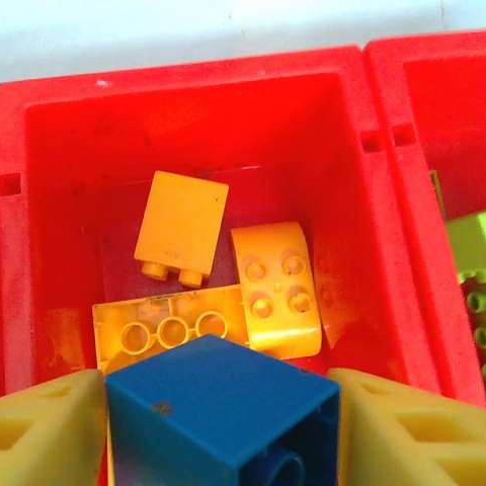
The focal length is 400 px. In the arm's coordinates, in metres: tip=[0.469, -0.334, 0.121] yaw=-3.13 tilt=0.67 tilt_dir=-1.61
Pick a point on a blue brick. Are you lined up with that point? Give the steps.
Blue brick: pixel (219, 401)
Where the gripper would land, going straight down: (215, 390)
Offset right in the picture: about -0.001 m
Offset up in the picture: about 0.001 m
Picture right, in the arm's axes = (cos(yaw), sin(yaw)) = (cos(-3.13), sin(-3.13)) = (-1.000, -0.012)
Picture up, in the arm's axes = (-sin(yaw), cos(yaw)) = (0.012, -1.000)
Move = offset right * picture right + offset up * picture up = -0.001 * (-1.000, -0.012) + 0.001 * (0.012, -1.000) = (0.001, -0.001) m
Target = tip + move = (0.469, -0.334) + (0.001, -0.001) = (0.470, -0.335) m
Distance to move = sqrt(0.001^2 + (-0.001)^2) = 0.001 m
Lined up (within 0.02 m)? 0.001 < 0.02, so yes
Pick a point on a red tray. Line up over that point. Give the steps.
Red tray: pixel (188, 81)
Where the gripper would land, going straight down: (215, 390)
Offset right in the picture: about -0.007 m
Offset up in the picture: about 0.092 m
Picture right, in the arm's axes = (cos(yaw), sin(yaw)) = (cos(-3.13), sin(-3.13)) = (-1.000, -0.012)
Picture up, in the arm's axes = (-sin(yaw), cos(yaw)) = (0.012, -1.000)
Move = offset right * picture right + offset up * picture up = -0.007 * (-1.000, -0.012) + 0.092 * (0.012, -1.000) = (0.008, -0.092) m
Target = tip + move = (0.469, -0.334) + (0.008, -0.092) = (0.477, -0.426) m
Distance to move = sqrt(0.008^2 + (-0.092)^2) = 0.092 m
Lined up before moving (within 0.02 m)? 0.092 >= 0.02, so no
